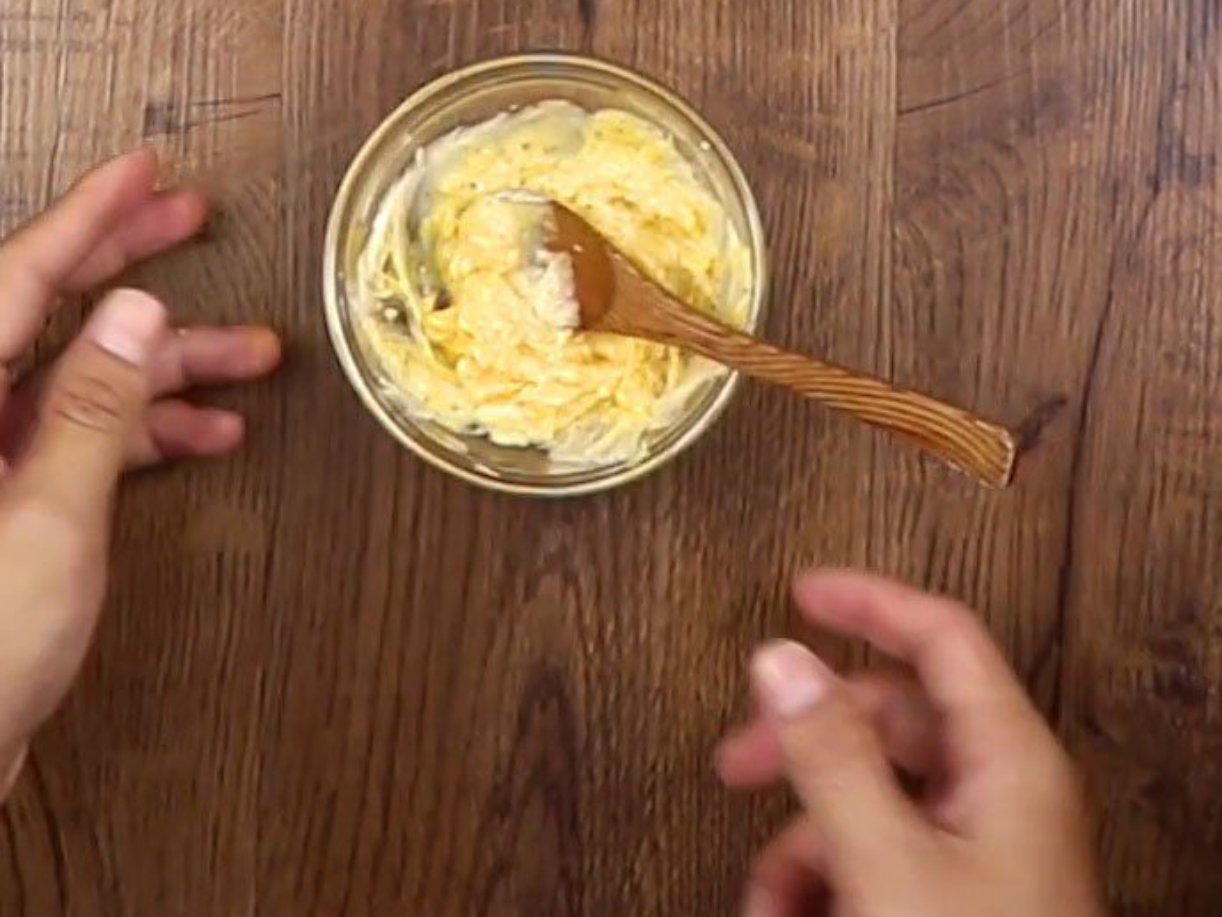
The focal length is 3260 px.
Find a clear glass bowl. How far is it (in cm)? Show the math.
Pixel: (476, 107)
Edges: (487, 484), (551, 54)
Span in the image = √((551 − 487)² + (484 − 54)²) = 435 px
Real span ≈ 11.6 cm
Depth = focal length × real span ÷ span in the image = 3260 × 11.6 ÷ 435 = 86.9 cm
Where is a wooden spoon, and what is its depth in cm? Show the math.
Pixel: (766, 361)
Edges: (546, 244), (1011, 468)
Span in the image = √((1011 − 546)² + (468 − 244)²) = 516 px
Real span ≈ 13.0 cm
Depth = focal length × real span ÷ span in the image = 3260 × 13.0 ÷ 516 = 82.1 cm
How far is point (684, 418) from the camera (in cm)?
86.1
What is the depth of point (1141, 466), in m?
0.898
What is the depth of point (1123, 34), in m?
0.900
